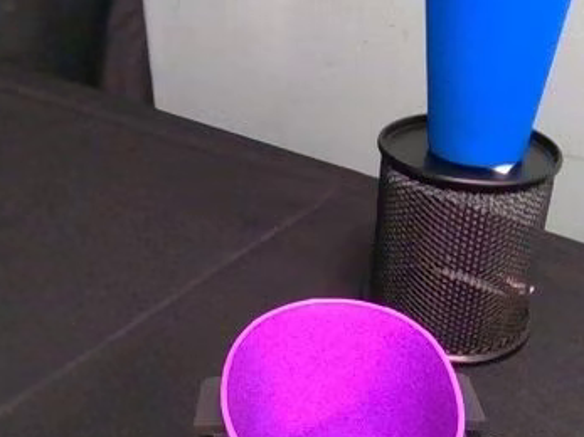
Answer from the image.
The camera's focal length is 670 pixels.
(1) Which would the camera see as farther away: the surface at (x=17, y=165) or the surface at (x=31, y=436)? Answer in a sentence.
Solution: My answer is the surface at (x=17, y=165).
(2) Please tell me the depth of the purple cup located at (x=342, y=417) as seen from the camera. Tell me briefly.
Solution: About 17.5 cm from the camera.
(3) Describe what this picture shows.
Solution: A bright pink-purple cup is in the foreground, with a blue cup standing on a black mesh holder behind it on a dark cloth-like surface.
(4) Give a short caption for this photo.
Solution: Two colourful cups and a mesh holder
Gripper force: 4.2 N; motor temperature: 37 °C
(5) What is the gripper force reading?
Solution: 4.2 N
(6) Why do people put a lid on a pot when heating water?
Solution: A lid keeps the heat in, so the water boils sooner.
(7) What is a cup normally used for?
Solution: It is normally used for holding drinks.
